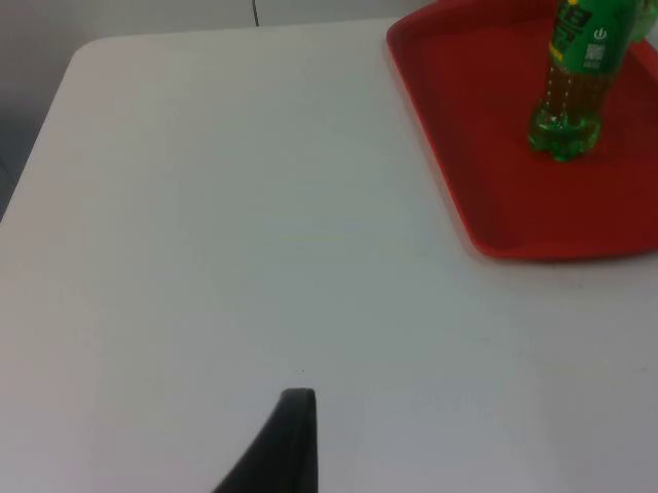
farther from camera (the spot at x=133, y=183 vs the spot at x=35, y=133):
the spot at x=35, y=133
depth at the spot at x=60, y=140:
623 mm
the spot at x=44, y=255 depth estimate:
526 mm
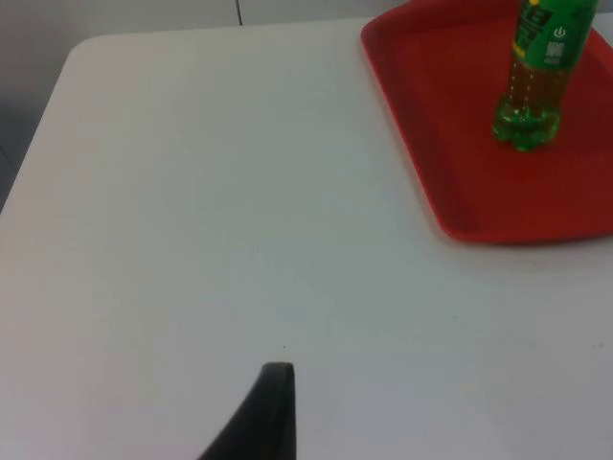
farther from camera (the spot at x=408, y=74 vs the spot at x=565, y=232):
the spot at x=408, y=74
depth at the spot at x=549, y=59:
476 mm
the spot at x=163, y=299 depth estimate:
477 mm
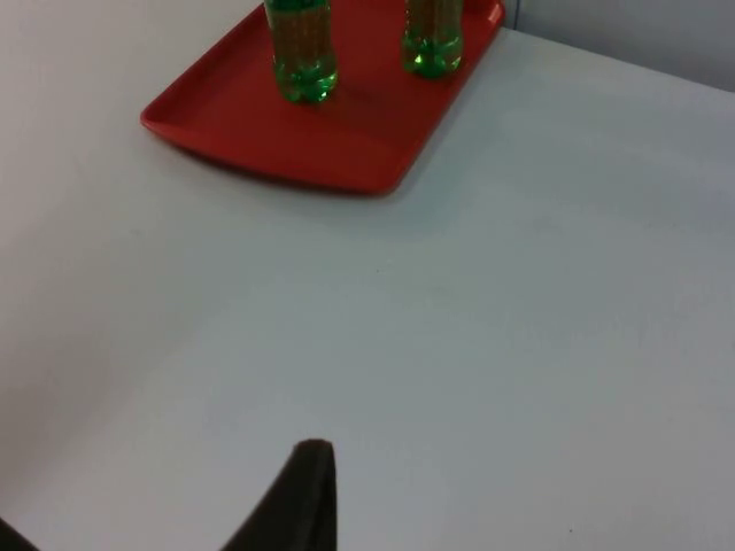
farther from camera (the spot at x=400, y=470 vs the spot at x=80, y=119):
the spot at x=80, y=119
depth at the spot at x=262, y=43:
751 mm
the spot at x=354, y=335 depth estimate:
492 mm
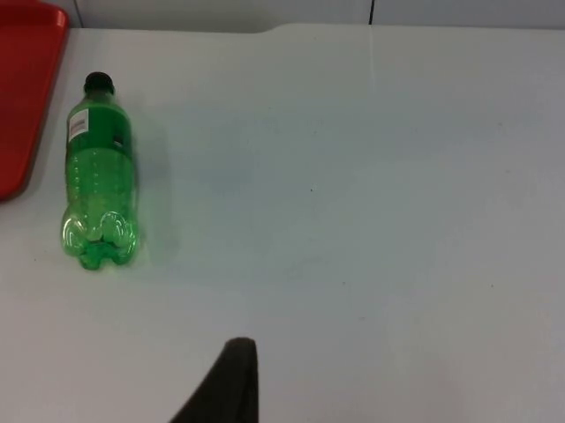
farther from camera (the spot at x=112, y=34 vs the spot at x=42, y=269):
the spot at x=112, y=34
depth at the spot at x=561, y=127:
592 mm
the spot at x=68, y=300 depth estimate:
450 mm
